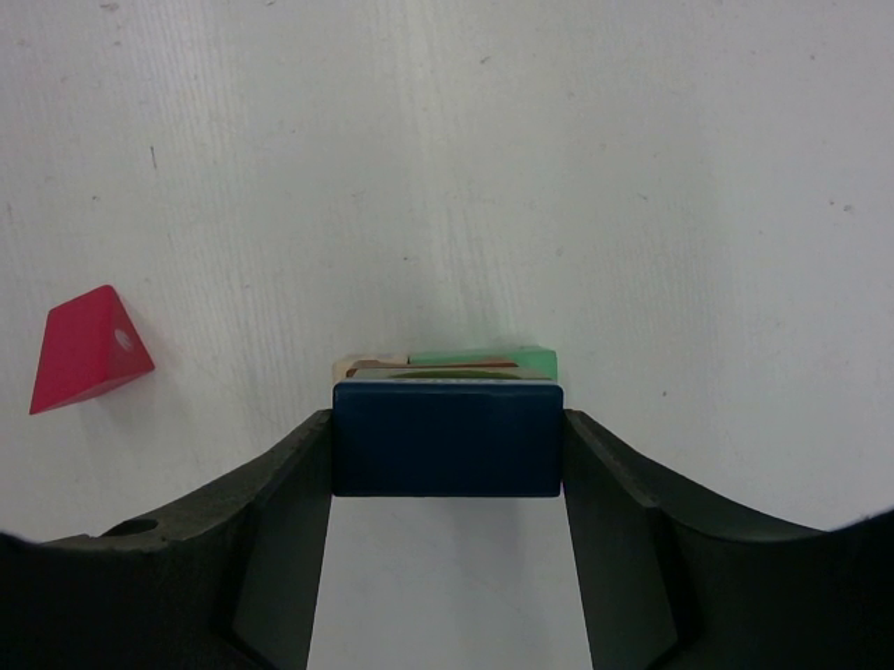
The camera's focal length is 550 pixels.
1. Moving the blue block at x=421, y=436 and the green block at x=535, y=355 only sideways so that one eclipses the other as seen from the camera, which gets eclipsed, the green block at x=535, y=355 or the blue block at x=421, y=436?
The green block
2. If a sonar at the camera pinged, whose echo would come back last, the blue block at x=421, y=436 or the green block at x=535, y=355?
The green block
